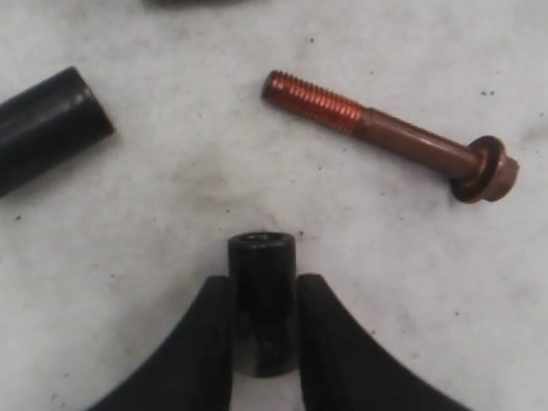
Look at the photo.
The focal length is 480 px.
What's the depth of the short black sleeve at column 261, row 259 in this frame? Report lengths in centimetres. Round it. 11 centimetres.
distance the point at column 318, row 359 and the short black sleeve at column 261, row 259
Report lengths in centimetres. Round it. 3 centimetres.
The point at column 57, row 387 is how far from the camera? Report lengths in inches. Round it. 5 inches.
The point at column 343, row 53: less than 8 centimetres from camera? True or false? False.
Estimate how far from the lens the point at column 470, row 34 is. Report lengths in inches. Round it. 6 inches.
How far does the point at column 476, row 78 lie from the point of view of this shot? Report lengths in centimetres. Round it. 14 centimetres.
